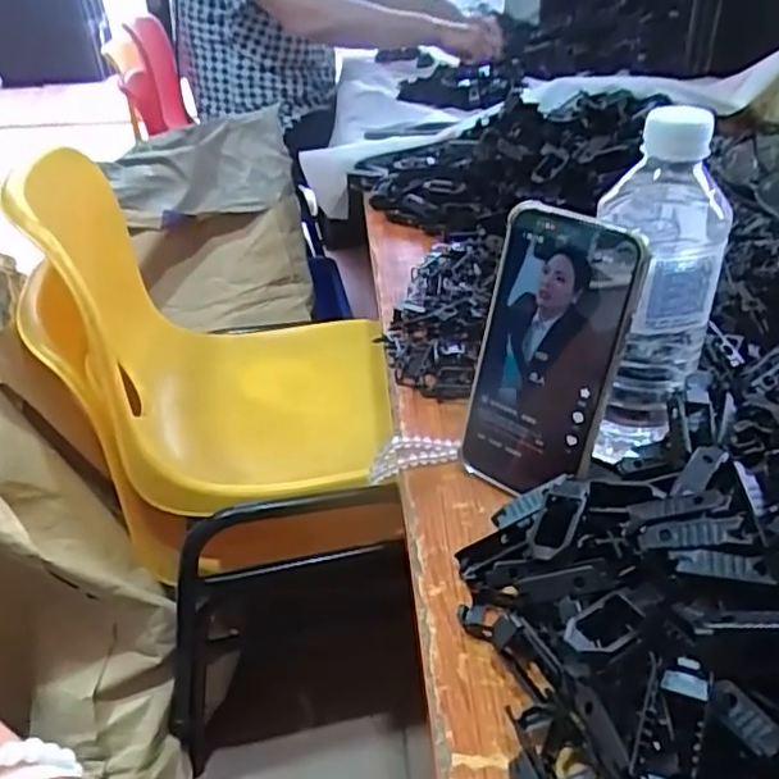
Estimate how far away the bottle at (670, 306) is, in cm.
41.9
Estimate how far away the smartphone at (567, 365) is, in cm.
41.6
